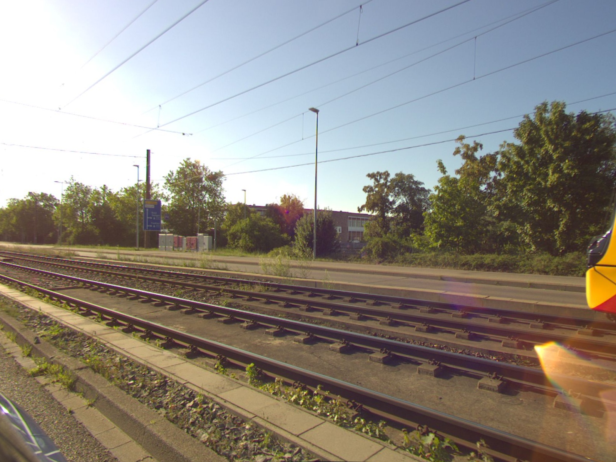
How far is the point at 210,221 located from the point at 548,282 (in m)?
53.8

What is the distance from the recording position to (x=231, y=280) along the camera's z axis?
13.8m

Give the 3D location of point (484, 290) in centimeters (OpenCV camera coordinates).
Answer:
(531, 175, 1137)

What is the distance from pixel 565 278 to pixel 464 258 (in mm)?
3975

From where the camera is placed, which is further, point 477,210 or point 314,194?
point 314,194

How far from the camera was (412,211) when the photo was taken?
4254 cm

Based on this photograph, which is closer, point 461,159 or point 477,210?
point 477,210

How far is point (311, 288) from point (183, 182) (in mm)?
56756

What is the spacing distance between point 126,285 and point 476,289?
11.1 meters

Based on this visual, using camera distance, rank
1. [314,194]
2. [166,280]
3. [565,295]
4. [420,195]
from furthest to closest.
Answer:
1. [420,195]
2. [314,194]
3. [166,280]
4. [565,295]

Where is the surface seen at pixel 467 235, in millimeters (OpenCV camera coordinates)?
(6977, 206, 16539)

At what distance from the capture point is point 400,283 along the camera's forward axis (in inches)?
534

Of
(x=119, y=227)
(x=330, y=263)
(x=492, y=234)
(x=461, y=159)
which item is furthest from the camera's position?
(x=119, y=227)

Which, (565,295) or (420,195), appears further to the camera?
(420,195)

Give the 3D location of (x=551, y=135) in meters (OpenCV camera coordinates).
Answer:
(8.84, -3.38, 13.55)

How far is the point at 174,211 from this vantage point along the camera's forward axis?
195 feet

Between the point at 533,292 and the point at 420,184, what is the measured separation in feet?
111

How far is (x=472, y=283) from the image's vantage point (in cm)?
1304

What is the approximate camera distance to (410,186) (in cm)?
4389

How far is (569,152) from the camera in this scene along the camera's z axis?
526 inches

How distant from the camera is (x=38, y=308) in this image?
7708 millimetres

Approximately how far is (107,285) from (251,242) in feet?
61.2

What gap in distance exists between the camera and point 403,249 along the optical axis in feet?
62.9
